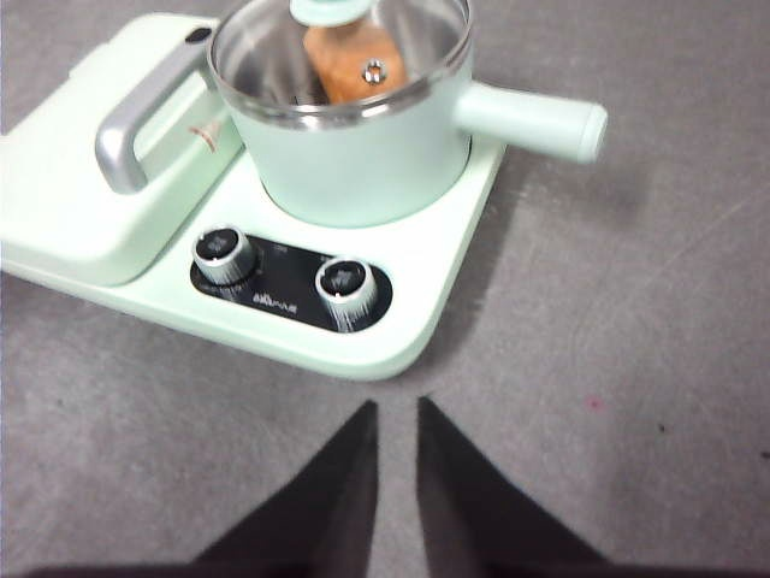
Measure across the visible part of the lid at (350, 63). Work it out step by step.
Physical span: about 14.5 cm
Opposite edges: (211, 63), (461, 63)
Apparent span = 461 - 211 = 250 px
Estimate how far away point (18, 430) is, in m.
0.359
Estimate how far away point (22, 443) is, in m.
0.354
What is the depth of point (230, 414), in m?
0.348
